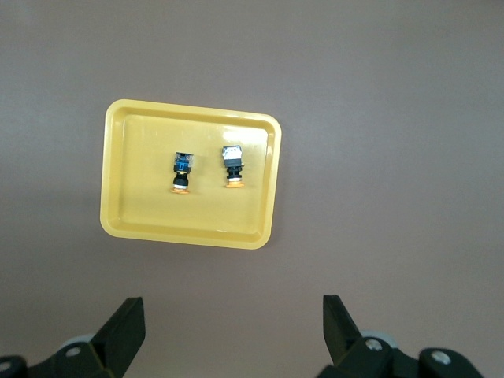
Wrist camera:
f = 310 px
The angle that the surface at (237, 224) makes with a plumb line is 89 degrees.
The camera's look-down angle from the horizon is 84 degrees.
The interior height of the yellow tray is 24 mm.
